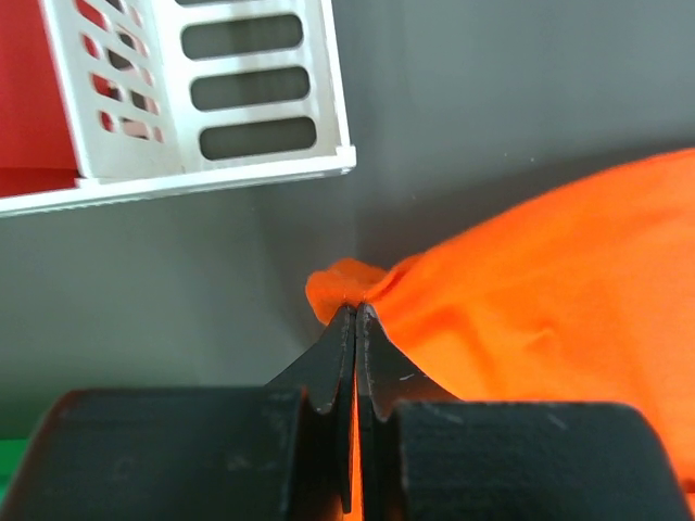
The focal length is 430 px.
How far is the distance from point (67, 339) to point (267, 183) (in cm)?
13.9

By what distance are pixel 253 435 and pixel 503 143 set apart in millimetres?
217

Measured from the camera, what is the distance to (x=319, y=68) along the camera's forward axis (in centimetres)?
20.7

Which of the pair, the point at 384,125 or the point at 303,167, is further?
the point at 384,125

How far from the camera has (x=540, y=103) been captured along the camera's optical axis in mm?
215

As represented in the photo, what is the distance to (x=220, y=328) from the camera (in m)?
0.230

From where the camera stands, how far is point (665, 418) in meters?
0.242

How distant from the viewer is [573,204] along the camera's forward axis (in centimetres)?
21.4

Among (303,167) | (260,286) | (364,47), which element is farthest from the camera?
(260,286)

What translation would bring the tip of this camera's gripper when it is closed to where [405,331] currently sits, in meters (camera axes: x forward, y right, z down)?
(0.068, 0.026, 0.017)

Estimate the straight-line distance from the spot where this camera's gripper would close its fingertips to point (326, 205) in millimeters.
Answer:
87

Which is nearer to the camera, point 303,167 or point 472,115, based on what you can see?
point 303,167

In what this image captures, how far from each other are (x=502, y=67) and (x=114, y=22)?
0.174m

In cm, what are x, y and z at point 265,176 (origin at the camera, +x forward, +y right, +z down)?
(13.5, -2.8, -2.7)

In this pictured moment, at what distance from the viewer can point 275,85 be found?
8.21 inches

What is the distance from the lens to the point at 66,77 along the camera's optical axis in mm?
127

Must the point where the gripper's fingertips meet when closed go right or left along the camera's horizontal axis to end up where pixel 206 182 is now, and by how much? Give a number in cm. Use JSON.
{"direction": "left", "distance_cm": 4.7}

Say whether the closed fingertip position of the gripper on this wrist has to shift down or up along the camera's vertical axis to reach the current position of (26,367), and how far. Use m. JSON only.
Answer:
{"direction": "down", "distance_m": 0.039}

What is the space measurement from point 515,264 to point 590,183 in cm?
5.5

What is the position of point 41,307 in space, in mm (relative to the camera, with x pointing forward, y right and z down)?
(225, -167, 25)

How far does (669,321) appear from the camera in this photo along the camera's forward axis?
0.766 feet

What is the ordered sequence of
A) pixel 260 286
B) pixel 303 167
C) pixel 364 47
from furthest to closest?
pixel 260 286
pixel 364 47
pixel 303 167

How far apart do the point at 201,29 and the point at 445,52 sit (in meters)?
0.119

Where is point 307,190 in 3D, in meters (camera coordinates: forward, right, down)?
(0.219, -0.023, -0.036)

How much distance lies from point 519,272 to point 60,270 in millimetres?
242

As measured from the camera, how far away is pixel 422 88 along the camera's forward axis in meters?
0.211
